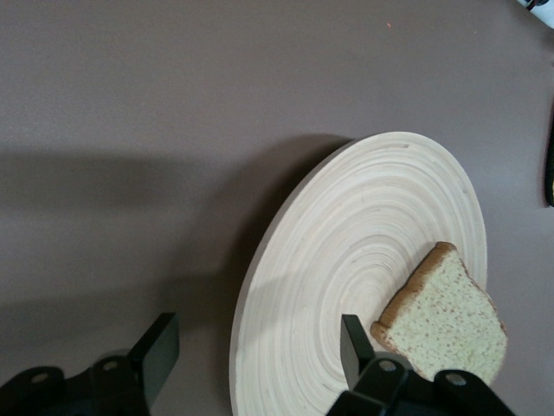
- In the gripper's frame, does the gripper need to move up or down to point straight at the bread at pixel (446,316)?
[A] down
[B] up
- A
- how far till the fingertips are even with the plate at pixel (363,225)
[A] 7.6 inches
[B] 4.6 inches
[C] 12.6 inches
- B
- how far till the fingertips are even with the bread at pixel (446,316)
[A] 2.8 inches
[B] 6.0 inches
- B
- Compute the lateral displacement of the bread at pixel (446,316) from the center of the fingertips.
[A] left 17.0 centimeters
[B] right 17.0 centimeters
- B
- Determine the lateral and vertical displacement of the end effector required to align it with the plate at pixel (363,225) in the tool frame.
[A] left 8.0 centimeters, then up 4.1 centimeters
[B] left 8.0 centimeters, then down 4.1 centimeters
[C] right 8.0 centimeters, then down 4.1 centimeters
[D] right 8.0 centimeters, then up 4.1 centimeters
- D
